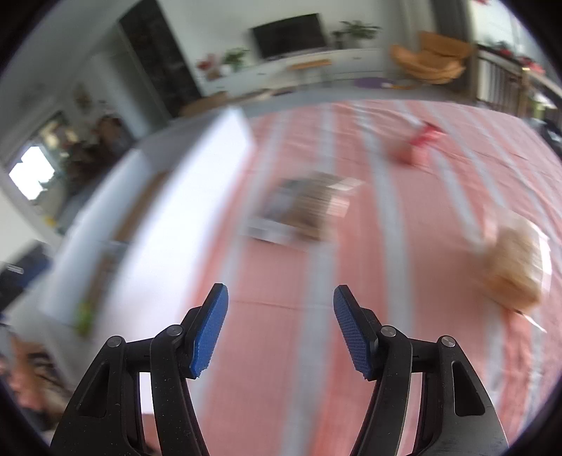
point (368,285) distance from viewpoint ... 18.6 cm
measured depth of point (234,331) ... 19.5 cm
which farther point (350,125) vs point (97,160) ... point (97,160)
